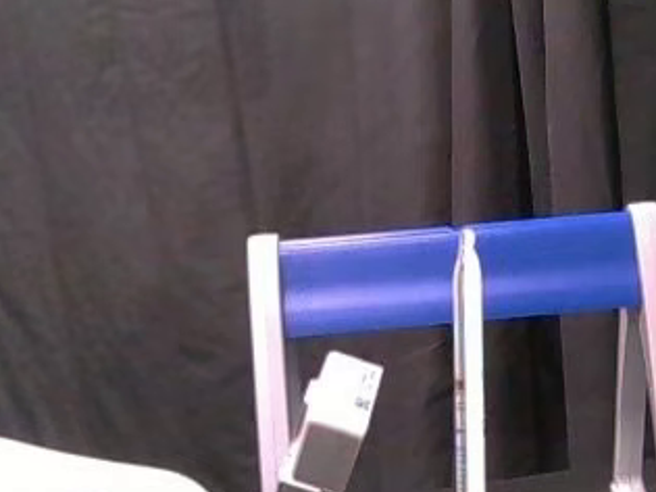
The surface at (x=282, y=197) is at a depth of 130 cm.
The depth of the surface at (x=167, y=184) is 135 cm.
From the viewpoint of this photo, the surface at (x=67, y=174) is 139 cm away.
